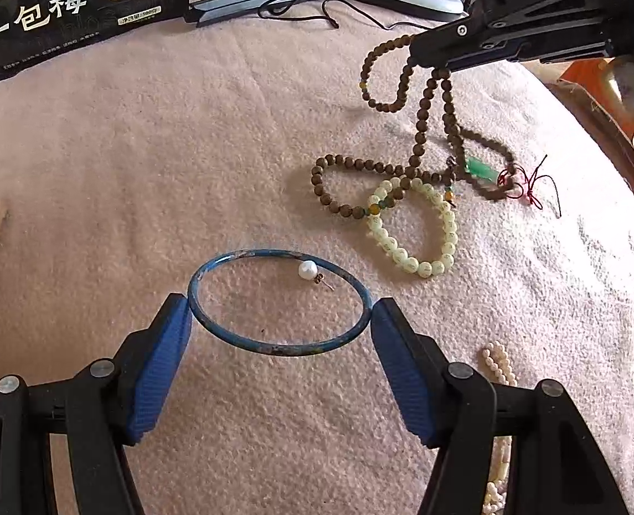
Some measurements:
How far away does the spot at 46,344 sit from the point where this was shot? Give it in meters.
0.117 meters.
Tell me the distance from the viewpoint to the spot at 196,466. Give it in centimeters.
11.2 centimeters.
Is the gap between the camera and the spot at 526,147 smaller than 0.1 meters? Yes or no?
No.
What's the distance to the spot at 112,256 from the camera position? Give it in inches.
5.7 inches.
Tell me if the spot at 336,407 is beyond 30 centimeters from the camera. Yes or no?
No.
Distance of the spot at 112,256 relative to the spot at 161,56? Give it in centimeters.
19.0 centimeters.
